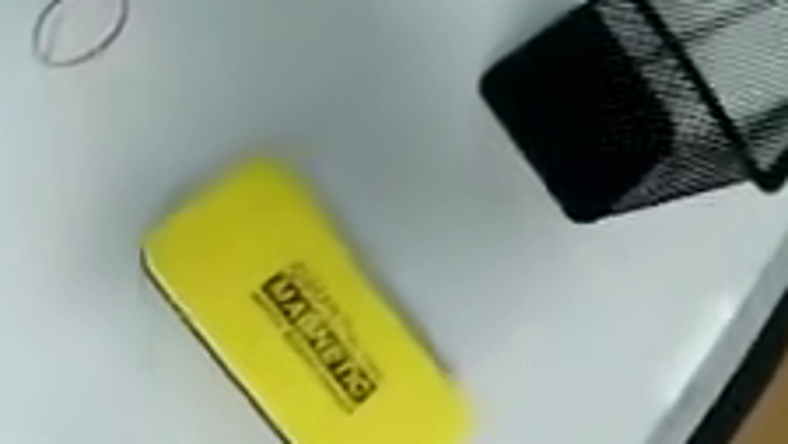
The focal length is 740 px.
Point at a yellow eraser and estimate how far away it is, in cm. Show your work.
Location: (250, 256)
Edges: (247, 391), (375, 288)
Size in pixels = sqrt((375 - 247)^2 + (391 - 288)^2) = 164 px
Actual size: about 4.8 cm
Distance from the camera = focal length * actual size / size in pixels = 740 * 4.8 / 164 = 21.7 cm
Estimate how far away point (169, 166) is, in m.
0.230
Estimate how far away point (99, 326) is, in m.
0.214
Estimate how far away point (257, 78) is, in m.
0.245
